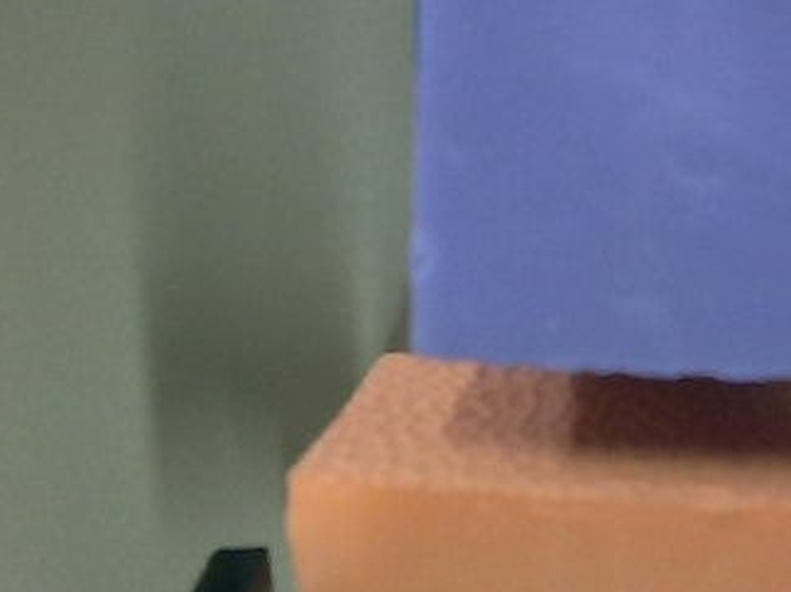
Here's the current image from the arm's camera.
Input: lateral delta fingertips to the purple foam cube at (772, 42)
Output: 0.5in right
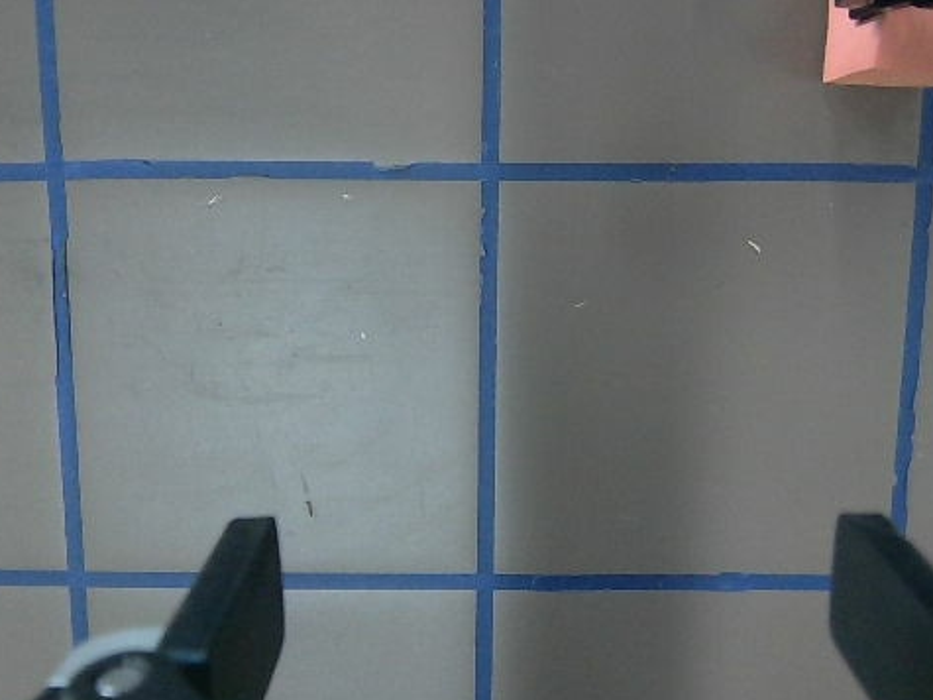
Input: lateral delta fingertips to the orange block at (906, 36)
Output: 7.1in right
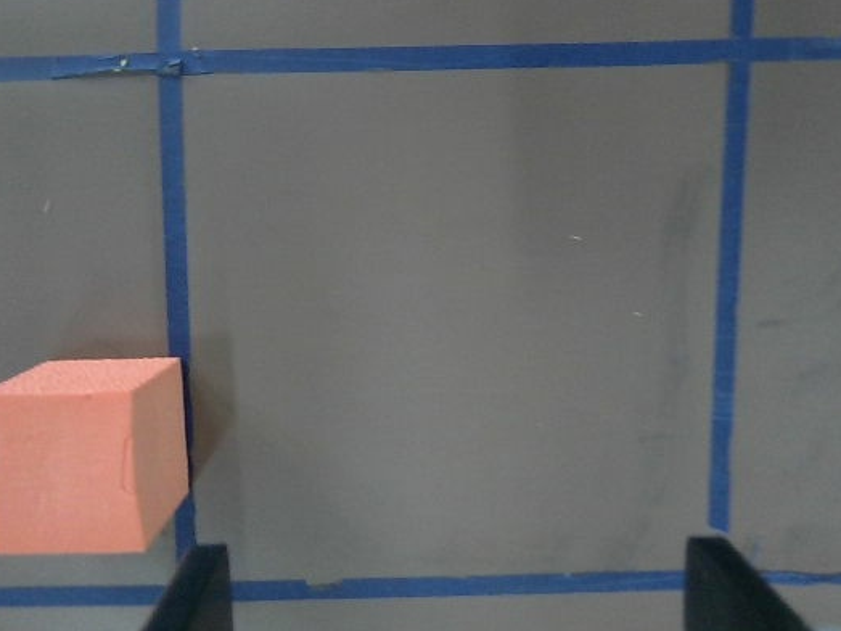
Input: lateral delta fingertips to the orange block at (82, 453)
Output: 5.0in left
